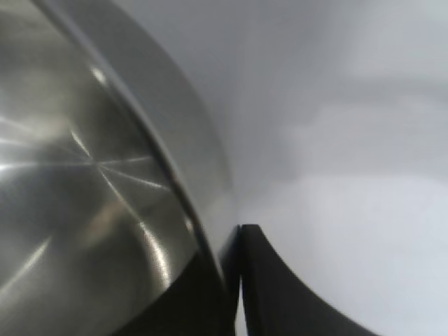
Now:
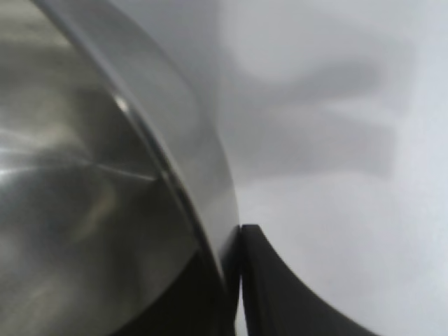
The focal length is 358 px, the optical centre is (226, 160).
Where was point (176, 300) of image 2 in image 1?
on the gripper
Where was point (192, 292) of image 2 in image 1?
on the gripper
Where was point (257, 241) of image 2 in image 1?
on the gripper
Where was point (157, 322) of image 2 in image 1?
on the gripper
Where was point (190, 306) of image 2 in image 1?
on the gripper
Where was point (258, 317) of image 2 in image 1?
on the gripper
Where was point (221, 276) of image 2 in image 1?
on the gripper
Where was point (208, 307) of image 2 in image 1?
on the gripper
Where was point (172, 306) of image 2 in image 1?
on the gripper
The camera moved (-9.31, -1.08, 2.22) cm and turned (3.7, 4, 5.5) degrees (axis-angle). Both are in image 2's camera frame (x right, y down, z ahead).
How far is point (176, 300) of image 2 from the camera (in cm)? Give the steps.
Same point in image 1: it moves with the camera, so can't triangulate
Estimated depth: about 7.6 cm
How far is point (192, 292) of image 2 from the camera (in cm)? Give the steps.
Same point in image 1: it moves with the camera, so can't triangulate
Estimated depth: about 7.9 cm
